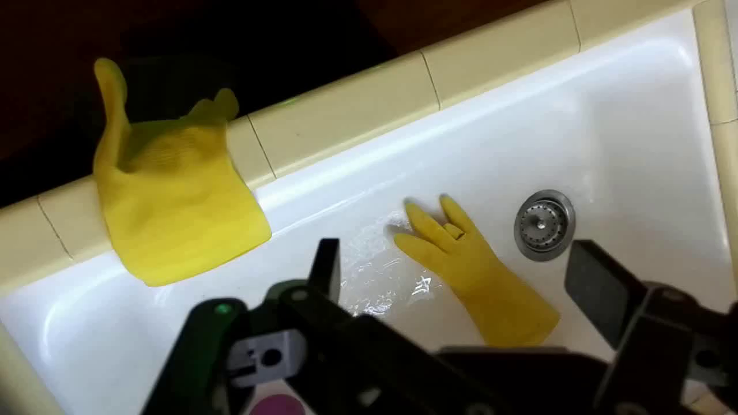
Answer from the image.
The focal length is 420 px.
The range offset of the round metal drain at (541, 225) beyond the sink at (369, 181) is 11.2 cm.
The camera sees the surface at (293, 157) at a depth of 33.8 cm.
Along the camera's viewing axis, the surface at (512, 239) is 63.5 cm out.
The distance between the lens and the surface at (68, 283) is 34.6 cm.
